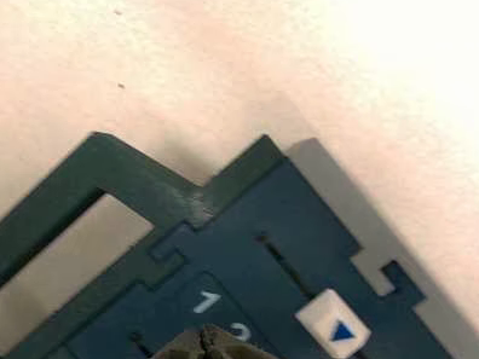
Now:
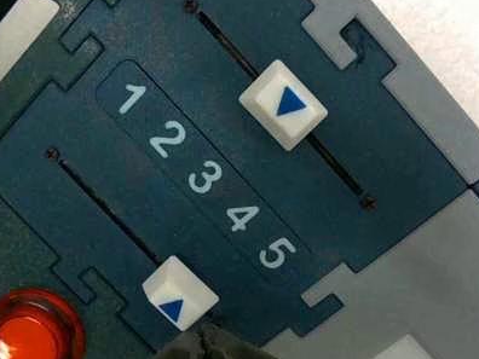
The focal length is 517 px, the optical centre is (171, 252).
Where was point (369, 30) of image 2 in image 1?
[404, 270]
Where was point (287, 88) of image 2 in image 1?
[339, 321]
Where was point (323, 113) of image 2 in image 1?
[367, 332]
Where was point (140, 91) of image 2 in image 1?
[214, 297]
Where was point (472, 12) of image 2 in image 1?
out of view
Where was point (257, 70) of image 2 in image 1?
[311, 292]
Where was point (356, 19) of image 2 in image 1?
[394, 261]
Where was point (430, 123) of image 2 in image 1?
[451, 344]
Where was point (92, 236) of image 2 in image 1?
out of view
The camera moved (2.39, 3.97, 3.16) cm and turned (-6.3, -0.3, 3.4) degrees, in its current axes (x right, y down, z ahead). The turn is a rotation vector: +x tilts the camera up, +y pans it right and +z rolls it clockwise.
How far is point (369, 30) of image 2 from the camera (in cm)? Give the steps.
In image 1: (404, 270)
Lens distortion: small
Without the rotation = (404, 270) rotated by (6.3, 0.3, -3.4) degrees = (407, 199)
Parallax in y = 199 - 30 = 169 px
Pixels from centre = 199 - 252 = -53 px
Depth = (focal length * move down - pixels from centre * move ahead) / parallax = (517 * 3.97 - (-53) * 3.16) / 169 = (2052.49 - (-167.48)) / 169 = 2219.97 / 169 = 13.1 cm
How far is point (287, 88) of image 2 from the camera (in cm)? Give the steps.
In image 1: (339, 321)
Lens distortion: small
Without the rotation = (339, 321) rotated by (6.3, 0.3, -3.4) degrees = (343, 254)
Parallax in y = 254 - 88 = 166 px
Pixels from centre = 254 - 252 = 2 px
Depth = (focal length * move down - pixels from centre * move ahead) / parallax = (517 * 3.97 - 2 * 3.16) / 166 = (2052.49 - 6.32) / 166 = 2046.17 / 166 = 12.3 cm
